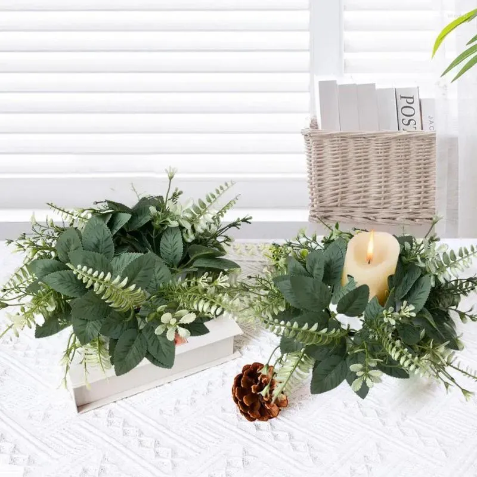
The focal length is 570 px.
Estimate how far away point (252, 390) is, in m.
0.562
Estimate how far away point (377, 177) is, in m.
1.520
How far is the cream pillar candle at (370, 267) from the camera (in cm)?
61.7
